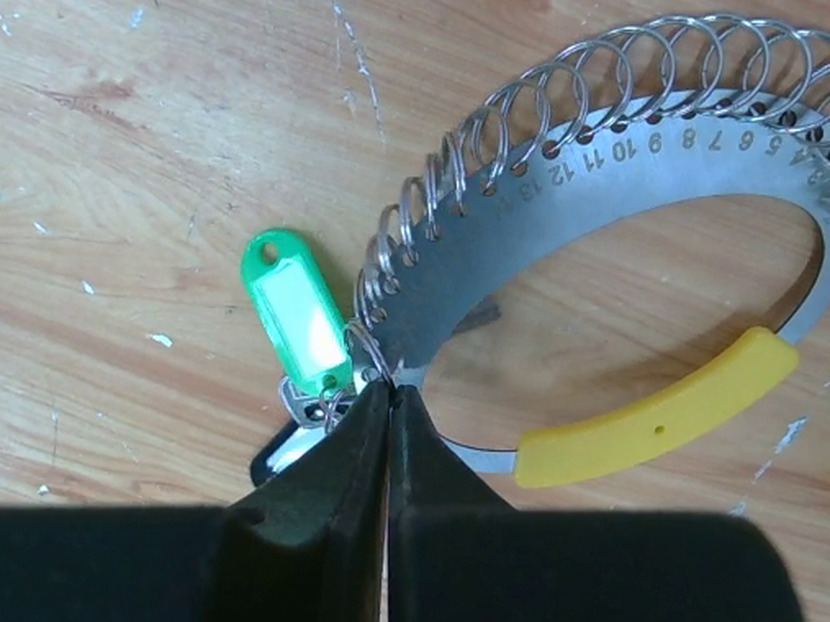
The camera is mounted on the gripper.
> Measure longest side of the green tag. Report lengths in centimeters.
4.8
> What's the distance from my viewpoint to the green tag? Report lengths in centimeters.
17.2
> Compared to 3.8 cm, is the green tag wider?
no
